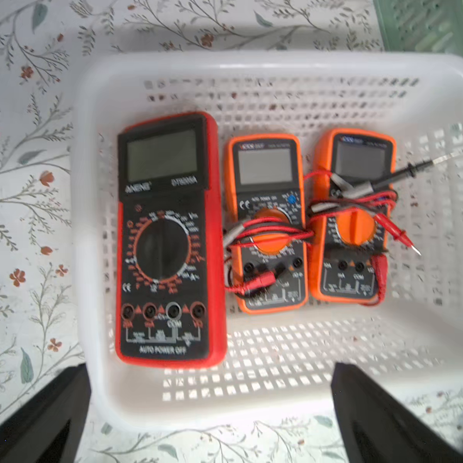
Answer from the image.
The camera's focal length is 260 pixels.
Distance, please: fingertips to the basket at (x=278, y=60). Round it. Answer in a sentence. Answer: The Euclidean distance from the gripper fingertips to the basket at (x=278, y=60) is 8 inches.
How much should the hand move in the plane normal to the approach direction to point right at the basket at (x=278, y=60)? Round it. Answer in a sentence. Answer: To line the gripper up with the basket at (x=278, y=60) in its own frame, it should move 2 inches to the right and 4 inches up.
